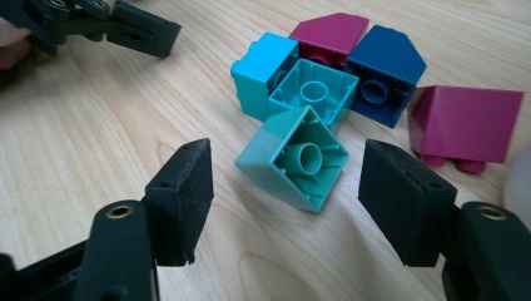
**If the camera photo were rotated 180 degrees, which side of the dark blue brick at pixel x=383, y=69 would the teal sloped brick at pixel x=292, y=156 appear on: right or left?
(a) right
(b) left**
a

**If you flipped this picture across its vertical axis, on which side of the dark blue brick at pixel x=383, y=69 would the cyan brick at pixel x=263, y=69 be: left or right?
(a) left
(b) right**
b

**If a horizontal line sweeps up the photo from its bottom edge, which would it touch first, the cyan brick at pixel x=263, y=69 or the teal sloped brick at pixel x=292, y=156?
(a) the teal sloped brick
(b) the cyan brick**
a

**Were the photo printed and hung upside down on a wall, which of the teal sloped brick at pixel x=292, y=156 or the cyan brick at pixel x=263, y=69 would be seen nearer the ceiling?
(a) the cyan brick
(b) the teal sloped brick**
b

